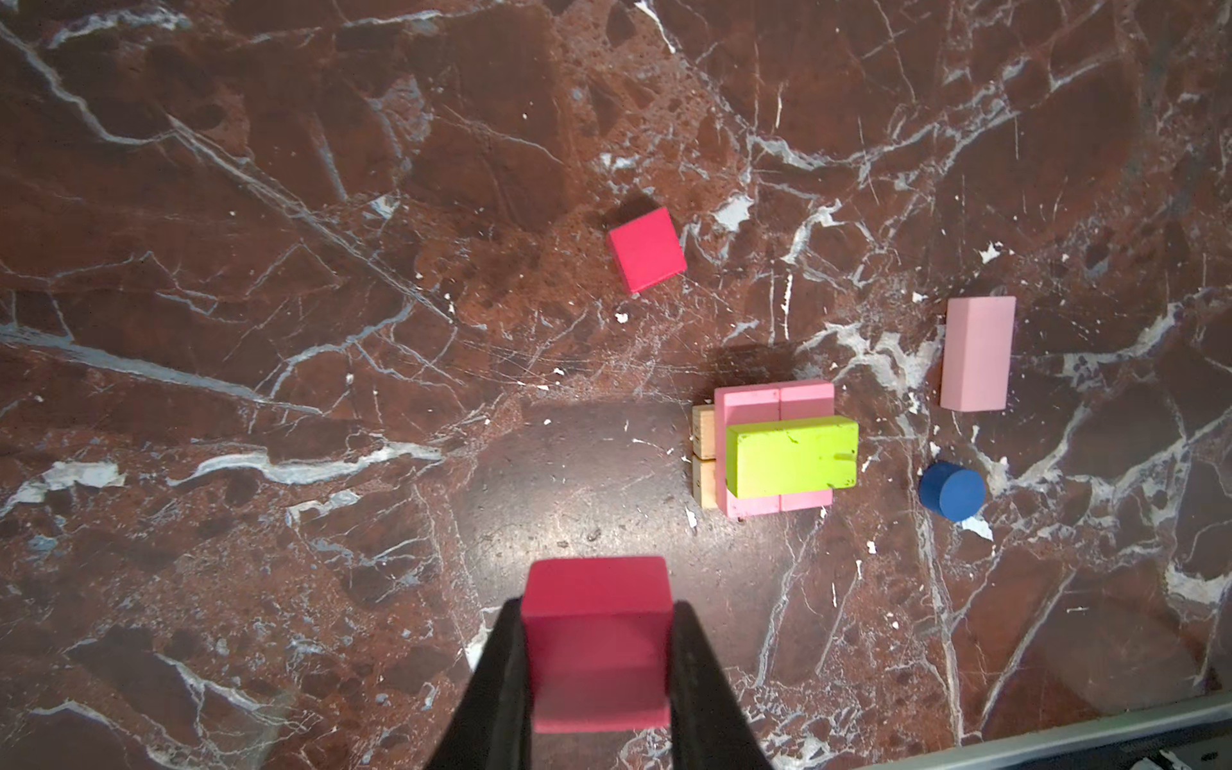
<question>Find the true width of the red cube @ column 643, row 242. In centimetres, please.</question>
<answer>That'd be about 3.1cm.</answer>
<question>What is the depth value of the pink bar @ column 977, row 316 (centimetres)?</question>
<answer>That's 23.8cm.</answer>
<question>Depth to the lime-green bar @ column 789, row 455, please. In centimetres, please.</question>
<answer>Depth: 20.0cm.</answer>
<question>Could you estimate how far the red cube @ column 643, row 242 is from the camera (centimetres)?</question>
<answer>20.9cm.</answer>
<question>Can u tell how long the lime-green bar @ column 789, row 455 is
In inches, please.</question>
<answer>Around 2.5in, longest side.</answer>
